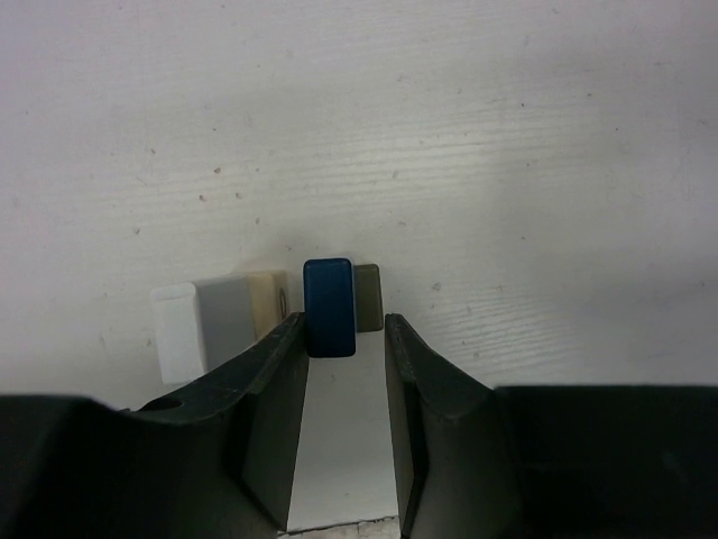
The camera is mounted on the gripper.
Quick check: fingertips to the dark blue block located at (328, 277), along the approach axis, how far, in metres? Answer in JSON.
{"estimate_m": 0.008}
